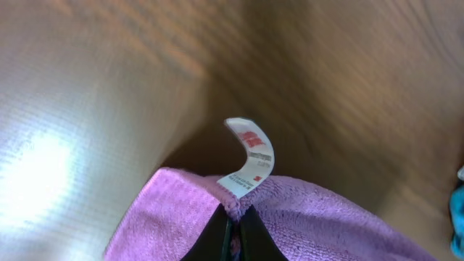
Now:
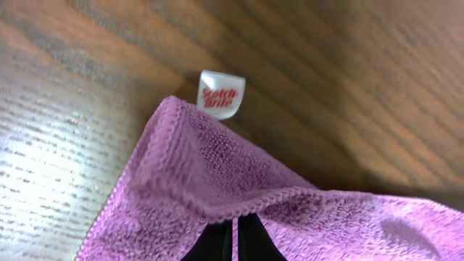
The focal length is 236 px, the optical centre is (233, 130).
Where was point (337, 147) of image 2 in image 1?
[289, 119]
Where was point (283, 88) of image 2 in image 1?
[259, 85]
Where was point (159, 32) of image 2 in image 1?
[204, 55]
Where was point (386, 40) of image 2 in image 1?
[316, 64]
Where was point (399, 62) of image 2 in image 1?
[324, 76]
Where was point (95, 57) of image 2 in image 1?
[177, 64]
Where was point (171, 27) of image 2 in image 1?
[209, 53]
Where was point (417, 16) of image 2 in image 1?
[333, 53]
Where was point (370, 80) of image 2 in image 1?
[308, 85]
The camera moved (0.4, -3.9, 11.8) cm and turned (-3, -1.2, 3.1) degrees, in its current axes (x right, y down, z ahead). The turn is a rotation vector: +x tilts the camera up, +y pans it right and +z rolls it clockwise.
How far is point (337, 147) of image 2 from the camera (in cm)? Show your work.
In image 1: (289, 119)
Lens distortion: small
With the camera's turn undone = (289, 119) rotated by (3, 1.2, -3.1) degrees = (293, 103)
Disparity in x = 293 - 337 = -44 px
Pixels from centre = 293 - 233 = 60 px
Depth = (focal length · move right - pixels from centre · move ahead) / disparity = (236 · 0.4 - 60 · 11.8) / (-44) = (94.4 - 708) / (-44) = -613.6 / (-44) = 13.9 cm
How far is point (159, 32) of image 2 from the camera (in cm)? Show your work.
In image 1: (204, 55)
Lens distortion: small
With the camera's turn undone = (204, 55) rotated by (3, 1.2, -3.1) degrees = (204, 43)
Disparity in x = 204 - 159 = 45 px
Pixels from centre = 204 - 233 = -29 px
Depth = (focal length · move right - pixels from centre · move ahead) / disparity = (236 · 0.4 - (-29) · 11.8) / 45 = (94.4 - (-342.2)) / 45 = 436.6 / 45 = 9.7 cm
